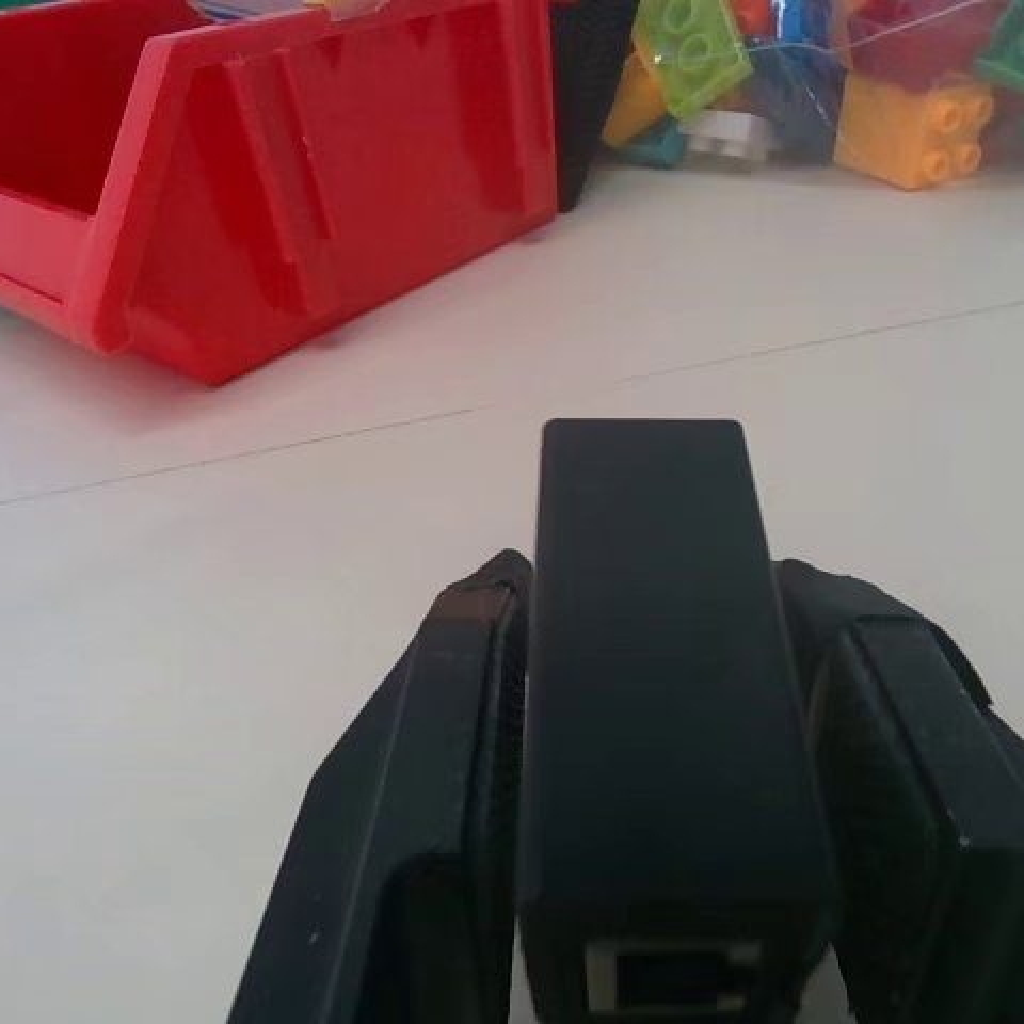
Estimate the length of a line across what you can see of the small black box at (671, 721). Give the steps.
Actual size ≈ 2.1 cm
Edge pixels: (525, 721), (803, 721)
Size in pixels = 803 − 525 = 278 px
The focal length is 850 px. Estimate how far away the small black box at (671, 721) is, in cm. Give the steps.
Distance from the camera = focal length × actual size ÷ size in pixels = 850 × 2.1 ÷ 278 = 6.4 cm
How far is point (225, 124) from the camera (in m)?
0.20
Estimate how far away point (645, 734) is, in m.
0.06
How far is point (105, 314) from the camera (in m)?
0.19
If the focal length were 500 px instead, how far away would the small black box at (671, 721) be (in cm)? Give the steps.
Distance from the camera = focal length × actual size ÷ size in pixels = 500 × 2.1 ÷ 278 = 3.8 cm
